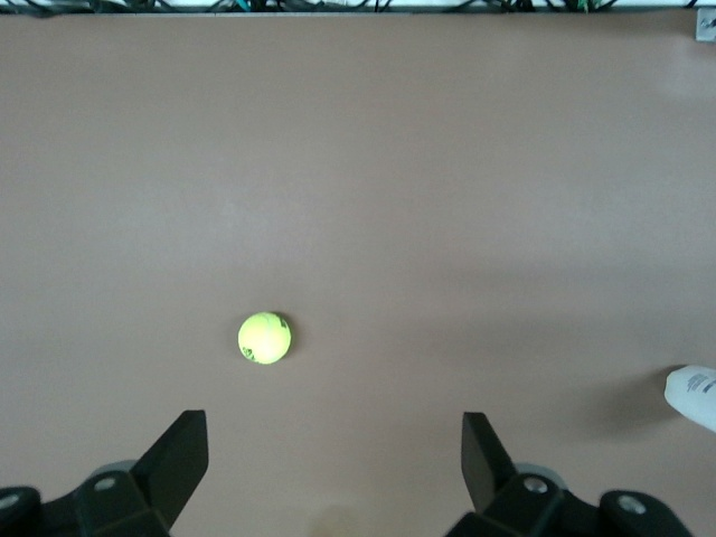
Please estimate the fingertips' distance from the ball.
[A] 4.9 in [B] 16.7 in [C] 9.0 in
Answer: B
